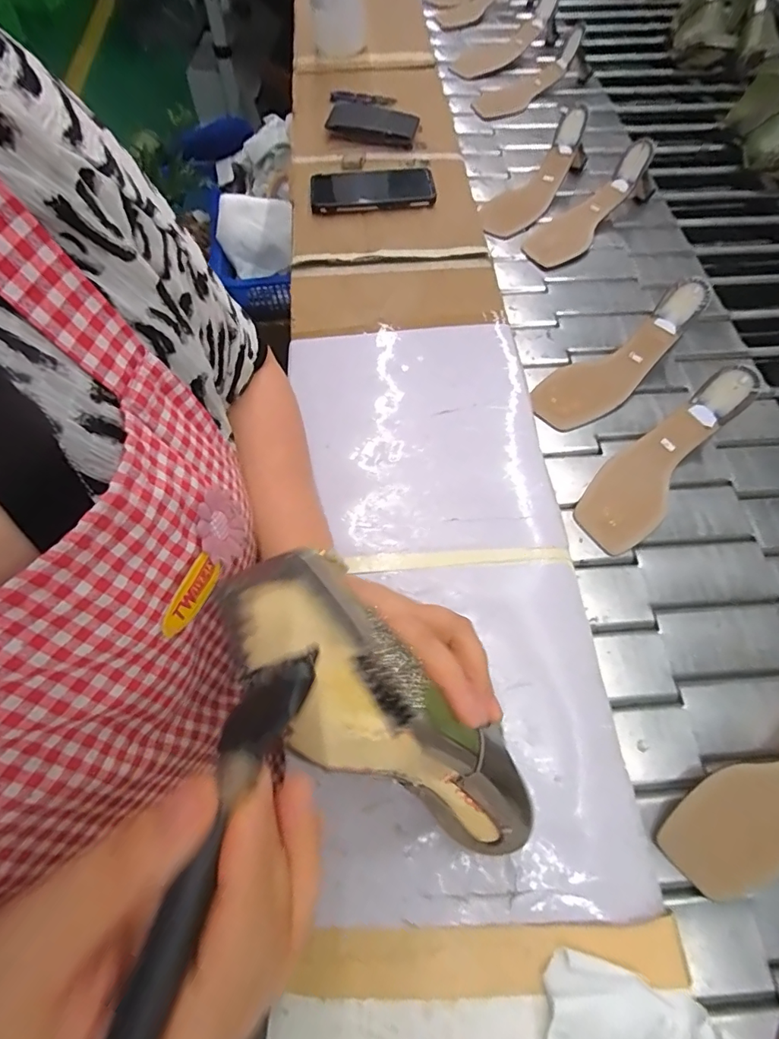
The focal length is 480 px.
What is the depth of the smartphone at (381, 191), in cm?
64.7
